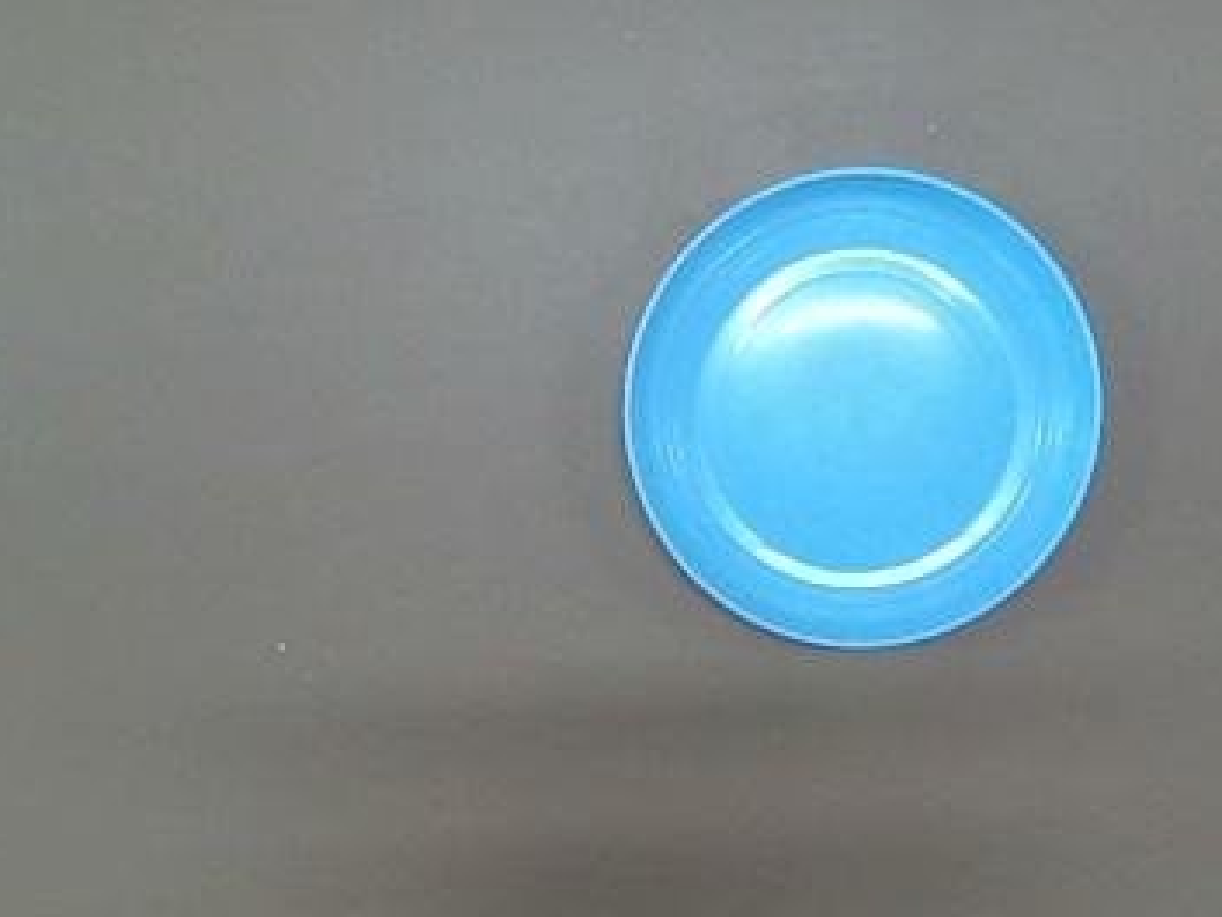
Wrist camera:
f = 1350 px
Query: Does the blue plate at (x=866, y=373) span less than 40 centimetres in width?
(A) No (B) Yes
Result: B
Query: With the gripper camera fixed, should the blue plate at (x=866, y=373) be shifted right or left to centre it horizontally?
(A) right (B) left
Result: B
